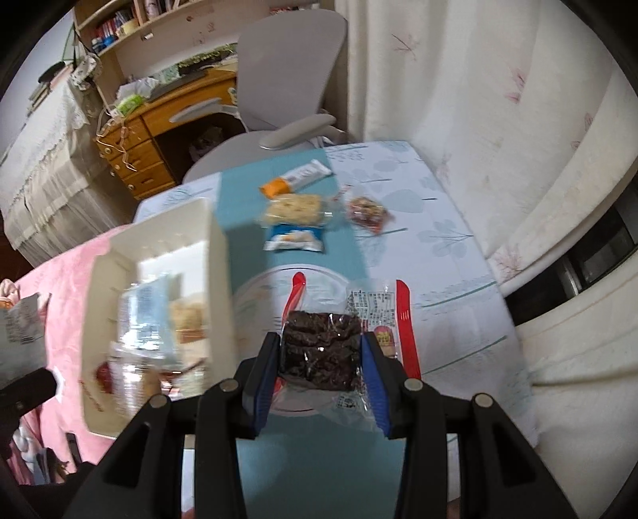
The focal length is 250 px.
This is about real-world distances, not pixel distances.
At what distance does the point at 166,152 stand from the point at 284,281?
4.007 feet

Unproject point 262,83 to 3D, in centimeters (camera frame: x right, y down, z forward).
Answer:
(-20.1, -66.9, 64.4)

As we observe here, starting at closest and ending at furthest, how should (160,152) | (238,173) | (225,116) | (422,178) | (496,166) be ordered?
(496,166) → (422,178) → (238,173) → (160,152) → (225,116)

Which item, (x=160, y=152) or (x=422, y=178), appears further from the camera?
(x=160, y=152)

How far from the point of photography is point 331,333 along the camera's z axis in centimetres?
11.1

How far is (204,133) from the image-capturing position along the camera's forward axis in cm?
129.2

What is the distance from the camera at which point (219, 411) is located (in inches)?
2.49

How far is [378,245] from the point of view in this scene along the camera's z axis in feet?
1.15

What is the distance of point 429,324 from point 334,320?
227 mm

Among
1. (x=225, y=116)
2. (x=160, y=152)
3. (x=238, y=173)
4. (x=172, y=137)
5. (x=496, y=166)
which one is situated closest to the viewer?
(x=496, y=166)

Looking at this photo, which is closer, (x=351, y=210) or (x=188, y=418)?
(x=188, y=418)

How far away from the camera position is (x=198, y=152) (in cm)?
124.9

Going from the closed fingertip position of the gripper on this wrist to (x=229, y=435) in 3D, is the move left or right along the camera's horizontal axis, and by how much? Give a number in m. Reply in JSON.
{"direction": "left", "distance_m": 0.027}

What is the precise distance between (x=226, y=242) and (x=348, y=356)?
1.013 ft

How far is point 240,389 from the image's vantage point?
7.6 centimetres

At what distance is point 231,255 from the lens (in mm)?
360

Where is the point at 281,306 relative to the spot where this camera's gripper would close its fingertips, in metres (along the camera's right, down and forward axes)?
(-0.051, 0.005, 0.188)

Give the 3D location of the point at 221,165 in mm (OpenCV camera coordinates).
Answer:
(-352, -392, 768)

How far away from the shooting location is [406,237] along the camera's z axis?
355 mm

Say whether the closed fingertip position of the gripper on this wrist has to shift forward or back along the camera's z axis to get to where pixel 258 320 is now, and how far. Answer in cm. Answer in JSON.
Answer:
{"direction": "forward", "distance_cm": 18.0}

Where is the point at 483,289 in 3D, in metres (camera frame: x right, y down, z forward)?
(0.246, 0.022, 0.306)

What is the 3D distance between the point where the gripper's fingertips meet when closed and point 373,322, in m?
0.03

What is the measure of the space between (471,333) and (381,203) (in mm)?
251

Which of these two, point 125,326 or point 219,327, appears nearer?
point 219,327

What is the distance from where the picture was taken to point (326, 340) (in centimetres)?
11.0

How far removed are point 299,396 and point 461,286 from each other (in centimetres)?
29.7

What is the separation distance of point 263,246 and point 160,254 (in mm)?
196
